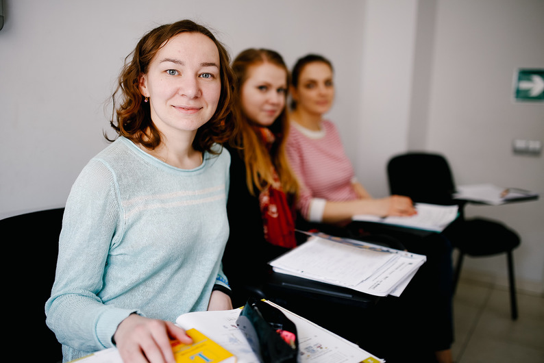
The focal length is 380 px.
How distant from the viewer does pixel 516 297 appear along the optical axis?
2607mm

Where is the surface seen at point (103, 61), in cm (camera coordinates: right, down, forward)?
(-52, -37, 118)

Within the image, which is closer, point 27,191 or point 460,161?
point 27,191

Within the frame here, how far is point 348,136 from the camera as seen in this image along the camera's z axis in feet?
9.21

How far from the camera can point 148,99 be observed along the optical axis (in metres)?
1.05

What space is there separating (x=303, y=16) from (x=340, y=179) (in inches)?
36.2

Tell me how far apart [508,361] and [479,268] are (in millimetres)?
1083

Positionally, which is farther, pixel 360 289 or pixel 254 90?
pixel 254 90

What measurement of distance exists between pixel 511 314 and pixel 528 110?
53.9 inches

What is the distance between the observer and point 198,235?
1.03 m

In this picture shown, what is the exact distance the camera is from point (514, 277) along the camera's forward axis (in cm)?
258

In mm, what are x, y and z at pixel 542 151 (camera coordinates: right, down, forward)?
(1862, -210, 2631)

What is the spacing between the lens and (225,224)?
1.11m

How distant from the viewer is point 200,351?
64 centimetres

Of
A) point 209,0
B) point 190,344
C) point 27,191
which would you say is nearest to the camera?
point 190,344

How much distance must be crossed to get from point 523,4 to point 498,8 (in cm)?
15

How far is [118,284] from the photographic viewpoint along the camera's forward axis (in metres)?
0.90

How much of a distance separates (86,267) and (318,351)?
0.51m

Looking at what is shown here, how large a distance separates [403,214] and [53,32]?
143 centimetres

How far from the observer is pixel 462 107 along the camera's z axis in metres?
2.82

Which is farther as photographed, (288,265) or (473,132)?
(473,132)

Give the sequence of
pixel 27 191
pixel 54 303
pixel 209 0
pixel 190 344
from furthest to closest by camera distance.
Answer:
pixel 209 0 > pixel 27 191 > pixel 54 303 > pixel 190 344

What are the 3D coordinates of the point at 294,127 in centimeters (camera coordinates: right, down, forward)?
(11, -28, 196)
